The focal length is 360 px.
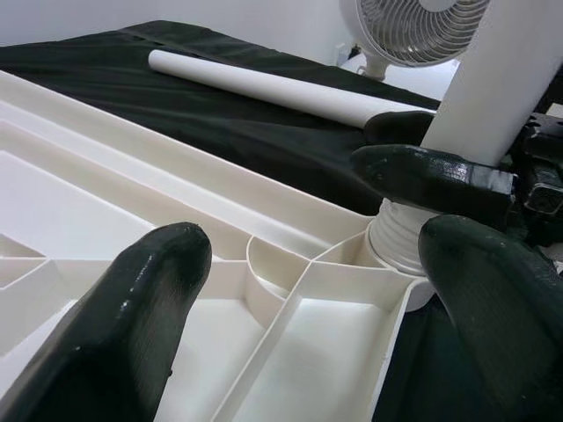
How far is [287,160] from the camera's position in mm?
307

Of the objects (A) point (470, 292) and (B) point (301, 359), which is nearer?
(A) point (470, 292)

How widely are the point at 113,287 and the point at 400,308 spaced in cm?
15.6

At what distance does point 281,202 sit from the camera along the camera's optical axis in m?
0.236

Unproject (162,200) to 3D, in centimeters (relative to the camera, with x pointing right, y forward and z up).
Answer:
(-7.7, 22.0, 0.4)

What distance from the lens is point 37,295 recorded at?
15.8cm

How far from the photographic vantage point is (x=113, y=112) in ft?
1.094

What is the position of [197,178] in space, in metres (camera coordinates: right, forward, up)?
(-0.063, 0.253, 0.021)

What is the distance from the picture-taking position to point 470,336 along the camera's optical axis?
7.7 cm

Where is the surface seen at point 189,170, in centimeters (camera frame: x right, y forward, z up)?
(-6.9, 25.3, 2.6)

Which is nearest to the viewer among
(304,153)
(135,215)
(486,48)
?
(486,48)

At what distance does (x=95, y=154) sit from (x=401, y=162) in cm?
23.0

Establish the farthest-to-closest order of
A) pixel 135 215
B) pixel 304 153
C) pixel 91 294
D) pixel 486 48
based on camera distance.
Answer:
pixel 304 153 → pixel 135 215 → pixel 486 48 → pixel 91 294

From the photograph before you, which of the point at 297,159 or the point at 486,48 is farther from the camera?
the point at 297,159

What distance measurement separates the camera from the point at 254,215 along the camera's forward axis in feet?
0.797

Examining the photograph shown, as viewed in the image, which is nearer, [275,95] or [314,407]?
[314,407]

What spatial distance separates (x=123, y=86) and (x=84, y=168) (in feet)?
0.643

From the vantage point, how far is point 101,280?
0.215ft

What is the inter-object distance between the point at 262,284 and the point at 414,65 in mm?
573

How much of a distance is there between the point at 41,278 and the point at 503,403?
177mm

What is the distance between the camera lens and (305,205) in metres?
0.230

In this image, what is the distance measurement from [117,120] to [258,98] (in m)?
0.176

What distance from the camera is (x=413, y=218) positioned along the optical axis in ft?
0.573
